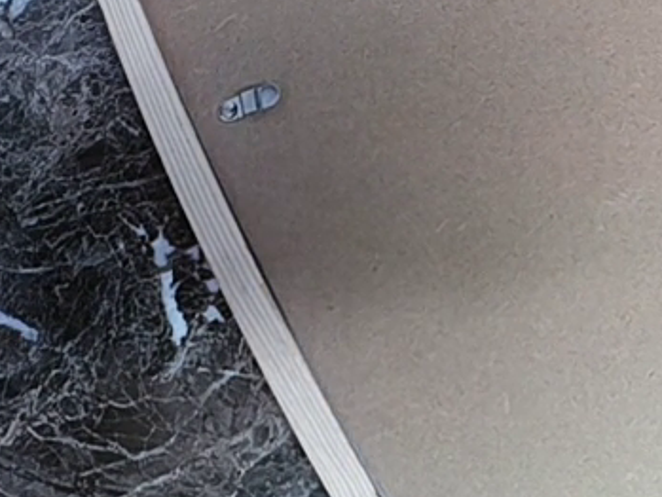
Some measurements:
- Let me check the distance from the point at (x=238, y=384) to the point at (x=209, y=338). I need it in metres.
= 0.019
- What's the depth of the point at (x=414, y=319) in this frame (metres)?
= 0.223
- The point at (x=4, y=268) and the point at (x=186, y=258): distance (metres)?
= 0.071
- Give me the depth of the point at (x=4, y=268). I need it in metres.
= 0.223
